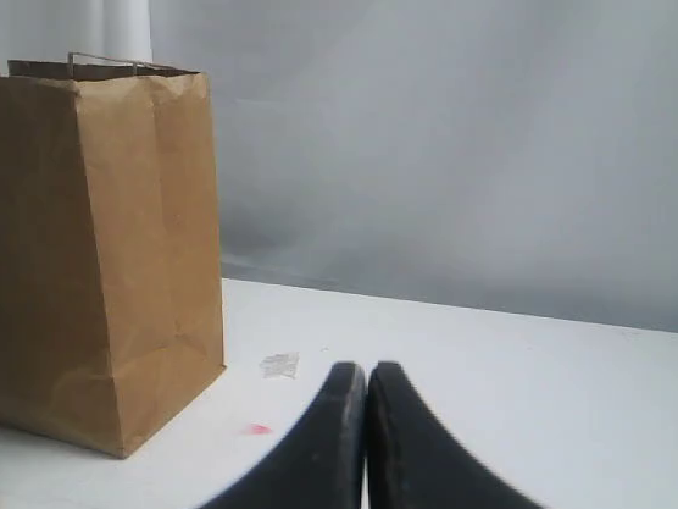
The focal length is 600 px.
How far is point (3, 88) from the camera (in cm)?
36.8
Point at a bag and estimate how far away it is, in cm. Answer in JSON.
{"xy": [96, 314], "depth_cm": 41.3}
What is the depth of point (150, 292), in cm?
44.9
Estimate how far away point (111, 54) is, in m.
0.802
